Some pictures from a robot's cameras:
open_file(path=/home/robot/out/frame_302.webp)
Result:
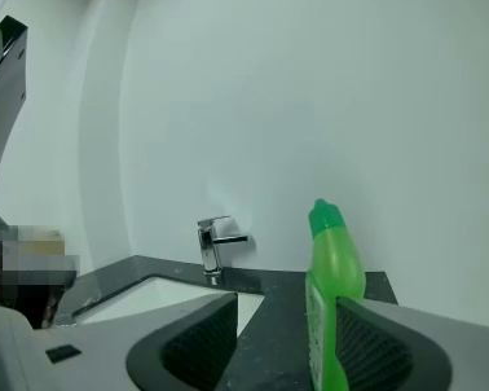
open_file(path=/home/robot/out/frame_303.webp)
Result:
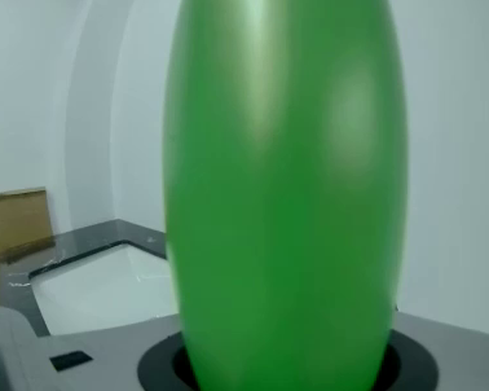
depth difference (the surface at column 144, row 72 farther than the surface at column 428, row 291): 0.36 m
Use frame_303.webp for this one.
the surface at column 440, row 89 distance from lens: 0.23 m
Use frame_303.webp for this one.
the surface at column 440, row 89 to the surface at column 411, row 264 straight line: 0.37 m
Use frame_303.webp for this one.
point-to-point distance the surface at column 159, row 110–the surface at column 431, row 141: 0.73 m
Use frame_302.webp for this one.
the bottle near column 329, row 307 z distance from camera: 0.13 m
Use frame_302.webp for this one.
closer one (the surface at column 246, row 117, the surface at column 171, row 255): the surface at column 246, row 117
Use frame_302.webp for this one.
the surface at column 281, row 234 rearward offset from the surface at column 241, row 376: 0.32 m
